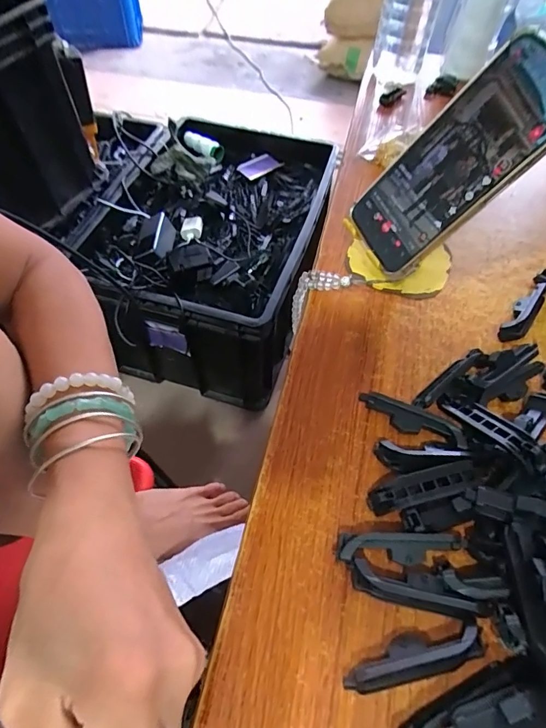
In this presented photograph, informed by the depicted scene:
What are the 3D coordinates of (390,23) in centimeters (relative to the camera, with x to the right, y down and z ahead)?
(15.3, -44.5, 57.0)

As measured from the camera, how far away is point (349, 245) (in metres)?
0.415

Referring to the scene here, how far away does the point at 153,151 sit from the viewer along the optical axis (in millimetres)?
1021

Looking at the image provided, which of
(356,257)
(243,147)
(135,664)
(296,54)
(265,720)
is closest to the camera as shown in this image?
(135,664)

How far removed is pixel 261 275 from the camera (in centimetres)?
88.1

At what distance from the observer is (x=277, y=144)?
3.496 feet

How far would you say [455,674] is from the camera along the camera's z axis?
22.7 centimetres

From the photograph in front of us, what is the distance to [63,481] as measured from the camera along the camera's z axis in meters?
0.199

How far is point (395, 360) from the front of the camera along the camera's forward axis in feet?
1.128

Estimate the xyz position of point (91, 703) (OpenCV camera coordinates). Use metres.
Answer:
(-0.059, 0.110, 0.142)

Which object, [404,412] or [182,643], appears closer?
[182,643]

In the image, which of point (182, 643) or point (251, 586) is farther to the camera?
point (251, 586)

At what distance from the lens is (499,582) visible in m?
0.239

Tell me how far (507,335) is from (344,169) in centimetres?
26.4

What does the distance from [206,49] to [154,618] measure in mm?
2455

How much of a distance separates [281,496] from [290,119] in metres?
1.853

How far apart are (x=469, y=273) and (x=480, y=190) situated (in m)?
0.109

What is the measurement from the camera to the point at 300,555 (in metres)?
0.260

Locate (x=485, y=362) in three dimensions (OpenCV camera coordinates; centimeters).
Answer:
(16.0, -0.1, 32.8)

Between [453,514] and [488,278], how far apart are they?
0.758 ft

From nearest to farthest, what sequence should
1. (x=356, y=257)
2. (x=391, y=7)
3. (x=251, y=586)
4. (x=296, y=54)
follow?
(x=251, y=586)
(x=356, y=257)
(x=391, y=7)
(x=296, y=54)

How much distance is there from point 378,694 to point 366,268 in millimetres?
310

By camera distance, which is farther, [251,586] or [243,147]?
[243,147]
